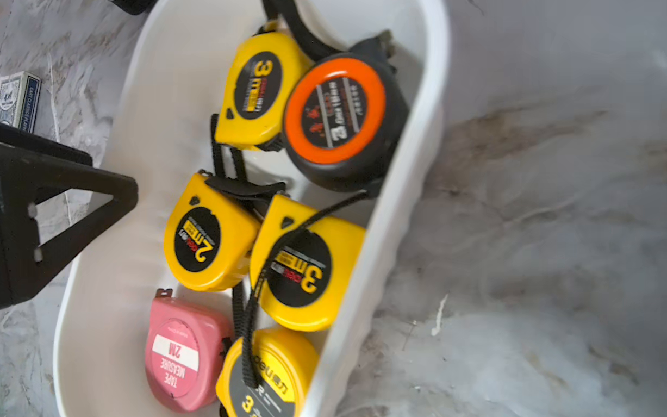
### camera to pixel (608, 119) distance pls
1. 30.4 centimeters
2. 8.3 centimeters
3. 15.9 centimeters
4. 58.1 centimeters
3

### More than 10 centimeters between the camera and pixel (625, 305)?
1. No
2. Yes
2

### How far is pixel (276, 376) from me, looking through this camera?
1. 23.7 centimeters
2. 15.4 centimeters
2

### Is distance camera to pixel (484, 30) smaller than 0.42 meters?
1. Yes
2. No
1

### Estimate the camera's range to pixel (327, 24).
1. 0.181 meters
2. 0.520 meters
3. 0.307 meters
1

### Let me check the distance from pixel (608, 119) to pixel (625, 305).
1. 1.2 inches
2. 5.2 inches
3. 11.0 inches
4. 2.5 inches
4

